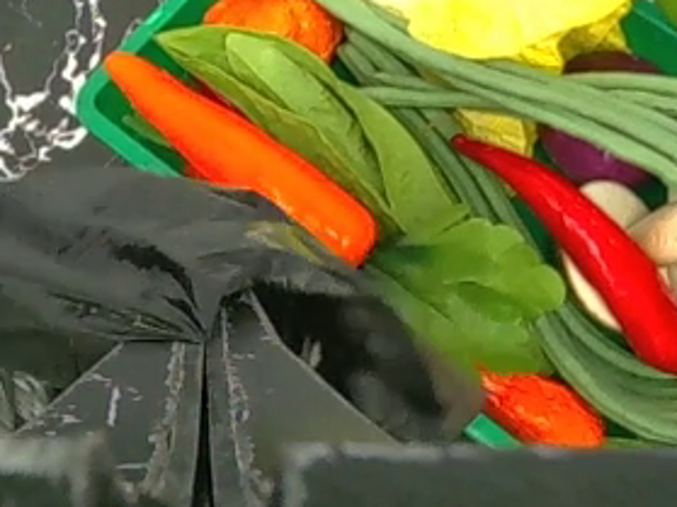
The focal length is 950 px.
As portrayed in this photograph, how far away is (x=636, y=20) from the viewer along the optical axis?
1.736ft

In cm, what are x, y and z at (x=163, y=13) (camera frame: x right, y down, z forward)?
(-9.9, -13.7, 52.5)

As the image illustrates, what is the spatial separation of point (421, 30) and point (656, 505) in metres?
0.49

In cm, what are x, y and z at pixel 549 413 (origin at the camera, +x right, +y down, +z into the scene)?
(9.8, 7.5, 47.5)

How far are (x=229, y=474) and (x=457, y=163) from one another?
45.4cm

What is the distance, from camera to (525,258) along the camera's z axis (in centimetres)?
46.3

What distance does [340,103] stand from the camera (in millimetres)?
499

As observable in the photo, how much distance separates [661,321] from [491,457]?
0.47 m

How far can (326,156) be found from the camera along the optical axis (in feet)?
1.61

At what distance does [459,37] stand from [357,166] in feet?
0.28

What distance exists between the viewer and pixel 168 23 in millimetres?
524

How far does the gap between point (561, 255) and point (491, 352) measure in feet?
0.20

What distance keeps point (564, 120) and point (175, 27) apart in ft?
0.71

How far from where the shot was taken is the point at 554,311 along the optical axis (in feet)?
1.65

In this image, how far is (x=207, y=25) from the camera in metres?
0.50

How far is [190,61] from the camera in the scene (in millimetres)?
503

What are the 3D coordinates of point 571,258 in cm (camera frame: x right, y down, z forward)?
(11.3, 0.1, 48.6)

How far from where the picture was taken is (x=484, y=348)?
1.582 feet
